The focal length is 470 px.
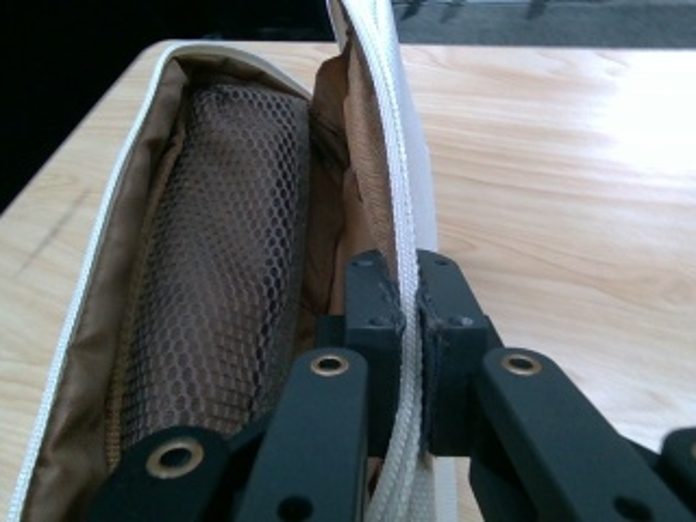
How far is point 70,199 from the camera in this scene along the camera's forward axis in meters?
0.403

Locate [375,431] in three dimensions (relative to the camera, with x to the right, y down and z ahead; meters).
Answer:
(0.005, 0.029, 0.081)

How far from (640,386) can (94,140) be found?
46.6 cm

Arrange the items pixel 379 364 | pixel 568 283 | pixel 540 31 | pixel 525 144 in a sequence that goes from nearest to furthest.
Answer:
pixel 379 364 → pixel 568 283 → pixel 525 144 → pixel 540 31

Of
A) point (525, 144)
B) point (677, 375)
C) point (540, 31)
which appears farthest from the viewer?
point (540, 31)

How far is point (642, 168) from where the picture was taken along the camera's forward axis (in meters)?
0.274

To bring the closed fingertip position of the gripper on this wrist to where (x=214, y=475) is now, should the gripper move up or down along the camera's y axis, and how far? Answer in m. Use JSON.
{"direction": "down", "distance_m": 0.018}

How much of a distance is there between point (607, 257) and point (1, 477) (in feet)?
1.207

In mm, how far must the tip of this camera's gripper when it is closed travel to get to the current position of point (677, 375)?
179

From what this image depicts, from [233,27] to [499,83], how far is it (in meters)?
1.101

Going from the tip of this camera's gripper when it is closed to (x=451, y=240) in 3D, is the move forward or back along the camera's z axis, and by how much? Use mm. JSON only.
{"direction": "forward", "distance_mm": 171}

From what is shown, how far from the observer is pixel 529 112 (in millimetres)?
321

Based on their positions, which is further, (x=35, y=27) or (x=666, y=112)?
(x=35, y=27)

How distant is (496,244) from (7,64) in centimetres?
98.6

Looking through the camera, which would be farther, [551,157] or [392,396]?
[551,157]

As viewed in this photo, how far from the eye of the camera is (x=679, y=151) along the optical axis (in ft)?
0.899

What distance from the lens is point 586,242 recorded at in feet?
0.850

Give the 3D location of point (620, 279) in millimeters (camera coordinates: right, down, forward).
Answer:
(143, 10, 243)

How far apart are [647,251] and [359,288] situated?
0.726 ft

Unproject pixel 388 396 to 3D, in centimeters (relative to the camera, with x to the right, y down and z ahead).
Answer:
(0.7, 2.3, 8.1)

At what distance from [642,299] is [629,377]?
0.043 meters

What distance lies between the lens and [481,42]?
4.502 ft

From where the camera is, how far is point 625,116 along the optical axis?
11.72 inches

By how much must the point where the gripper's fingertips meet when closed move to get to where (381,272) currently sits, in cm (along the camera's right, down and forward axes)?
(-0.4, -0.4, -1.1)

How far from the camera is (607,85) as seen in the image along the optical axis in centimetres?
31.5

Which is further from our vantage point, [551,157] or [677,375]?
[551,157]

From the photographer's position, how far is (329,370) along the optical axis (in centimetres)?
7.2
